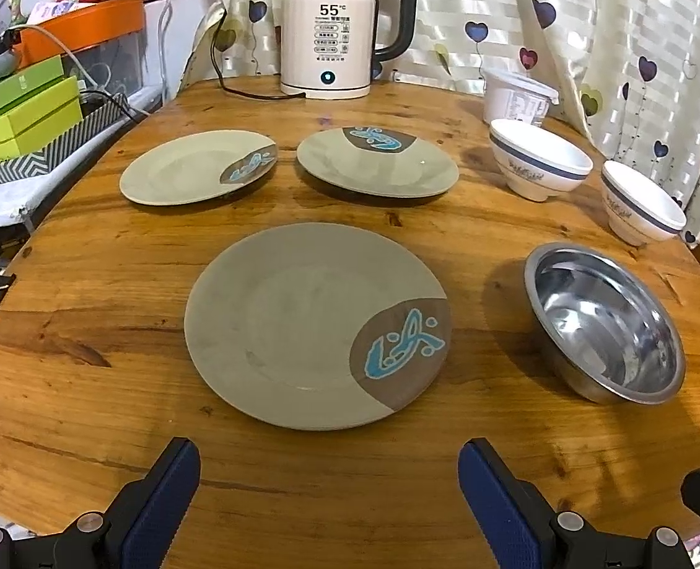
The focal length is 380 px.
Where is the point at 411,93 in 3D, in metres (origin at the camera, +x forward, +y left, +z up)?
(0.611, -0.110, 0.341)

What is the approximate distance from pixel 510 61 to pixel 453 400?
757 millimetres

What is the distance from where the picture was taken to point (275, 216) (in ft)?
0.963

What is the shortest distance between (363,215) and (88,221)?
246 mm

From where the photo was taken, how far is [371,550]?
13.1cm

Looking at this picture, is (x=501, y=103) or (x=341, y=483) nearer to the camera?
(x=341, y=483)

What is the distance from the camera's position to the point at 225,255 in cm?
23.3

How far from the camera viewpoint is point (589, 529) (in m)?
0.059

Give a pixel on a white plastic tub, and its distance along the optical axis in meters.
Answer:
[518,97], 0.458 meters

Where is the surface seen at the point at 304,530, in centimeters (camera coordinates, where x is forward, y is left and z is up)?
(13.5, 1.8, -10.3)

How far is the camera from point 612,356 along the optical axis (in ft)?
0.702

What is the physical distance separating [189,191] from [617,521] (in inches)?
15.20

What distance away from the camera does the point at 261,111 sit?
0.478 metres

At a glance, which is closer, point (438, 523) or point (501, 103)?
point (438, 523)

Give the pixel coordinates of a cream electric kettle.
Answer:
(328,27)

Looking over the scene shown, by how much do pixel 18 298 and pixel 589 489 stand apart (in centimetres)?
40.9

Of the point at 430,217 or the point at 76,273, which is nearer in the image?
the point at 76,273

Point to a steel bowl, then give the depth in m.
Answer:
(607, 326), 0.228 m

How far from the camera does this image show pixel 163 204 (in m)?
0.270

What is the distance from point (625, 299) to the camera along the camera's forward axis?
0.741ft
